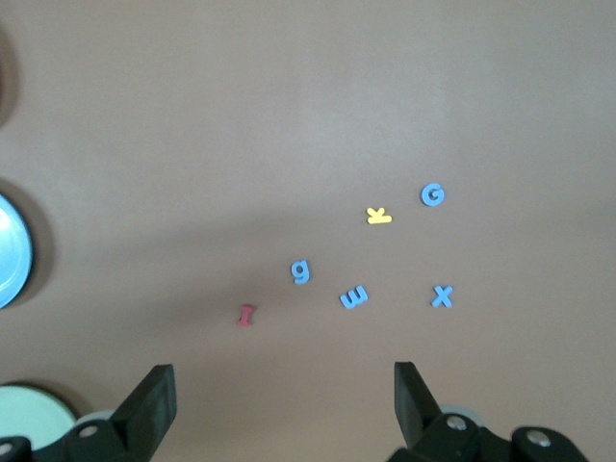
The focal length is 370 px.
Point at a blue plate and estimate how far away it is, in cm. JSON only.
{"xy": [15, 243], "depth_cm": 51.2}
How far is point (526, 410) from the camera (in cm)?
58.0
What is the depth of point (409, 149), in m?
0.516
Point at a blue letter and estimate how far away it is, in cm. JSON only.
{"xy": [300, 271], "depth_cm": 53.8}
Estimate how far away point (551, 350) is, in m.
0.566
